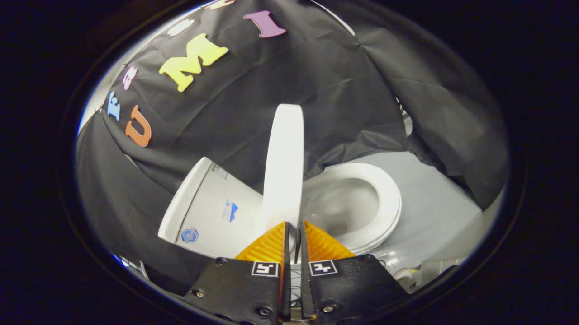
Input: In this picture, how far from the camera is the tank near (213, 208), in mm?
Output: 378 millimeters.
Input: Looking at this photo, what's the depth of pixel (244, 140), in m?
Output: 0.935 meters.
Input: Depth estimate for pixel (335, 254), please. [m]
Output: 0.076 meters.
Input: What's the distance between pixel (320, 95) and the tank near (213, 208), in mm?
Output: 868 millimeters.
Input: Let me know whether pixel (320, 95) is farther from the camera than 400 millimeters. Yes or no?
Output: Yes.
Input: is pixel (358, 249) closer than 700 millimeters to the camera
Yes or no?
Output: Yes.
